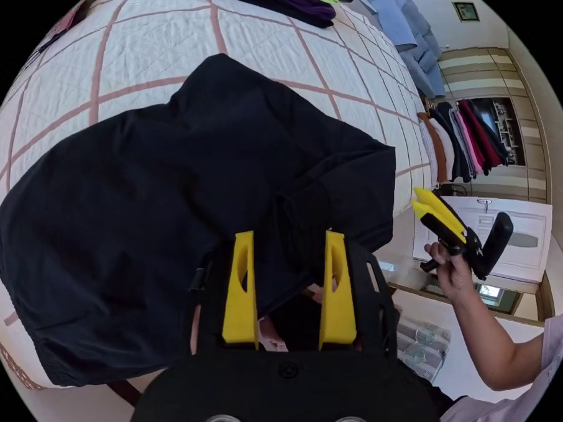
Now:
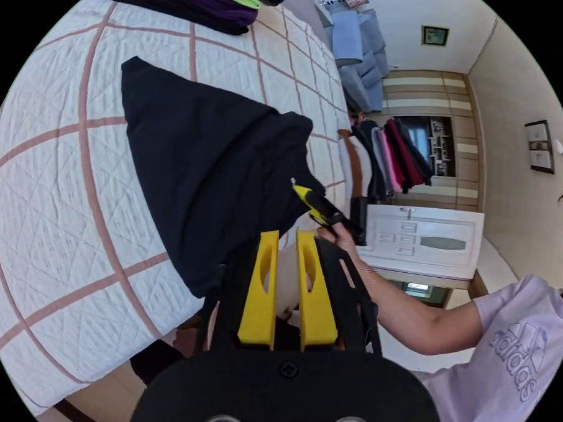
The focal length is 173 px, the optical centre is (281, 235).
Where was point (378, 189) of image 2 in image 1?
[461, 171]
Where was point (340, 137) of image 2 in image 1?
[420, 120]
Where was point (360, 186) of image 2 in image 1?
[444, 169]
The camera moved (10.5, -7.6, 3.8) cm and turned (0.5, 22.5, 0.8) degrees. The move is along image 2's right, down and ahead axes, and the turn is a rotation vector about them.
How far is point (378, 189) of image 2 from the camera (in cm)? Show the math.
Same point in image 1: (461, 171)
Lens distortion: too large to triangulate
Estimated depth ≈ 70.2 cm
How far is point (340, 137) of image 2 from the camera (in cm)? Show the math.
Same point in image 1: (420, 120)
Lens distortion: too large to triangulate
Estimated depth ≈ 71.2 cm
